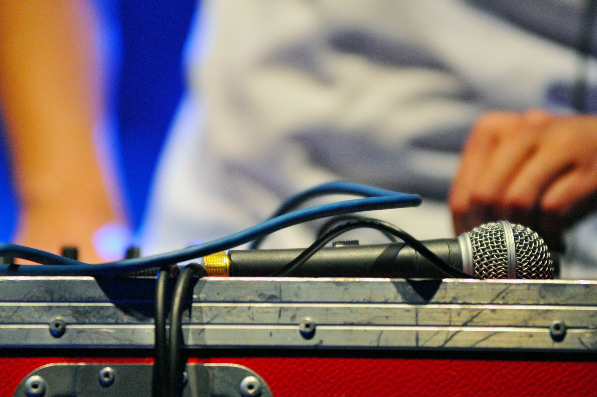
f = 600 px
I'd like to know the distance between the microphone mesh head near (499,253) and the microphone near (405,261). In metres, please. Reply in plain English.
Answer:
It's about 0.052 m.
Give me a length estimate for the microphone. In metres, please. Reply in plain English.
Answer:
0.192 m end to end.
What's the physical length of the microphone mesh head near (499,253) in metres? Reply in plain English.
Answer:
close to 0.046 m
What's the distance to the microphone from the camera position in metres? Reply in plain English.
Answer:
Somewhere near 0.327 m.
